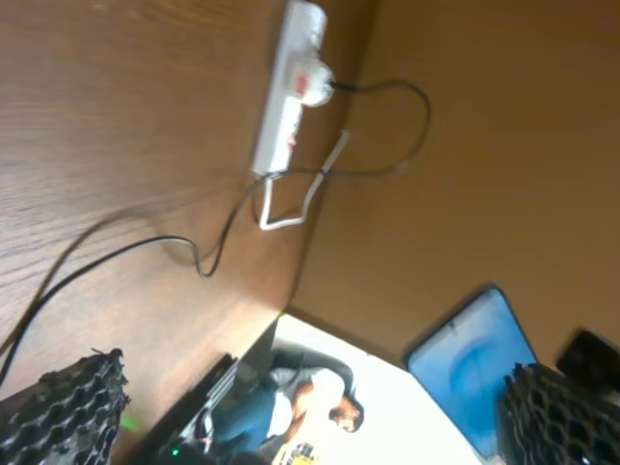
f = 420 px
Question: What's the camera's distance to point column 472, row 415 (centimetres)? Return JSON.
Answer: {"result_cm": 28.2}

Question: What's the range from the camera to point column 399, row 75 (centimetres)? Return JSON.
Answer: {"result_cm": 82.8}

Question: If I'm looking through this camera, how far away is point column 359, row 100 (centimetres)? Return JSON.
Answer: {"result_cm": 87.0}

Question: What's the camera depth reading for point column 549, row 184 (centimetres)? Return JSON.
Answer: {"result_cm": 77.2}

